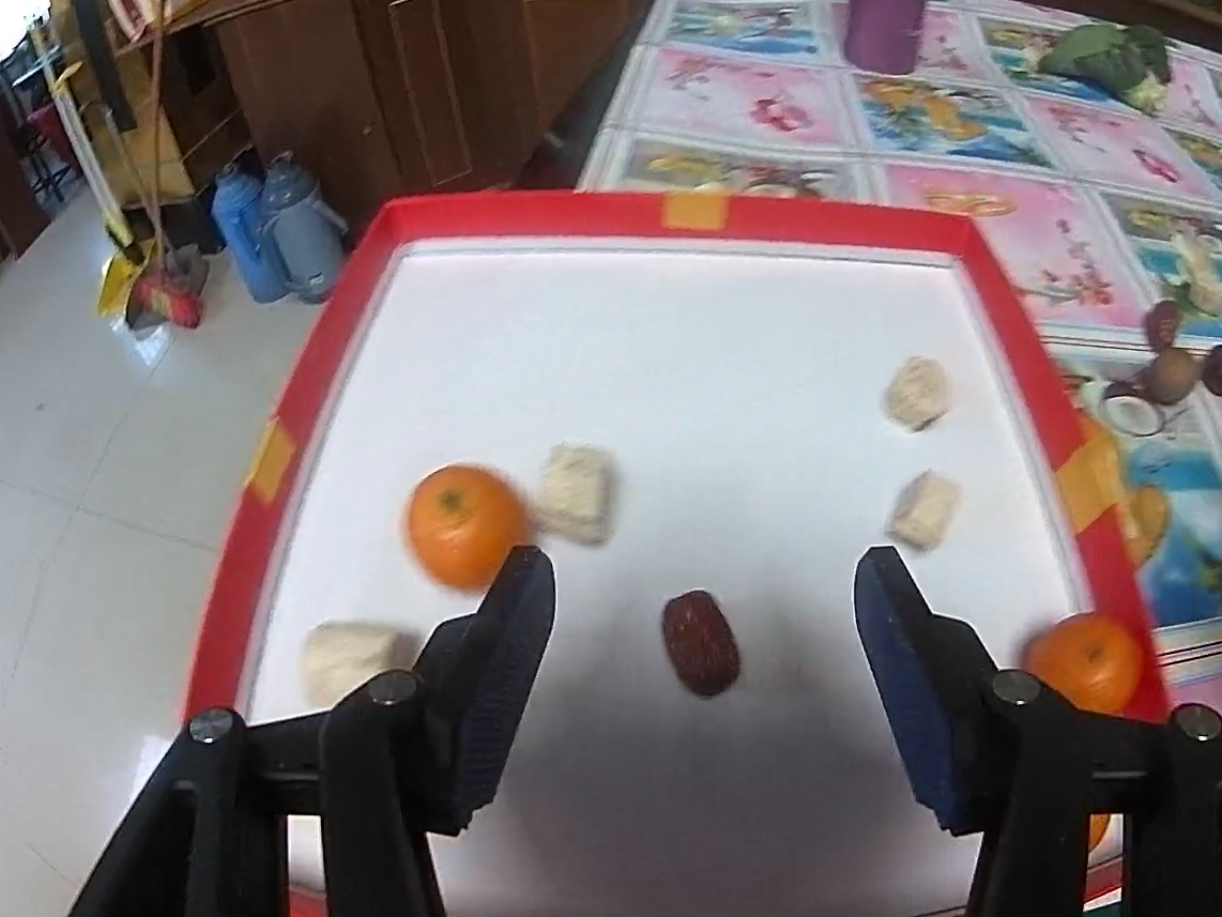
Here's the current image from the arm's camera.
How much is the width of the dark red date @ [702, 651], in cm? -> Just about 1.7 cm.
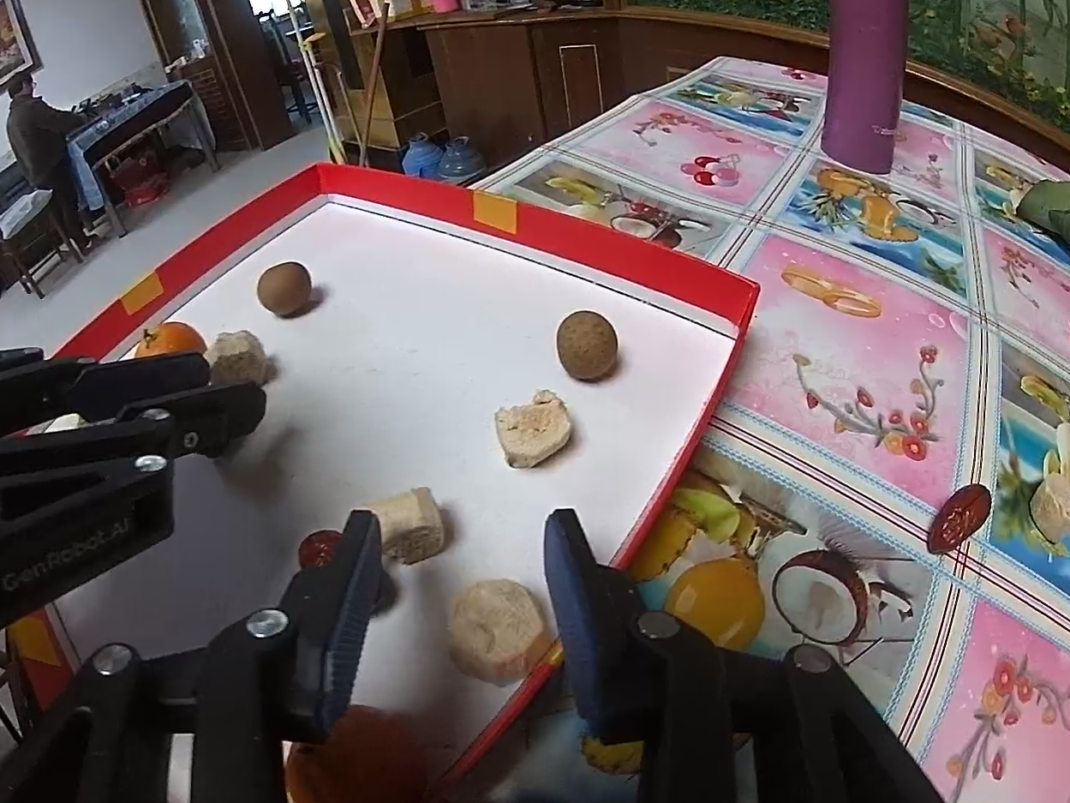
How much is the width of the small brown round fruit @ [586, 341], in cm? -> Just about 2.1 cm.
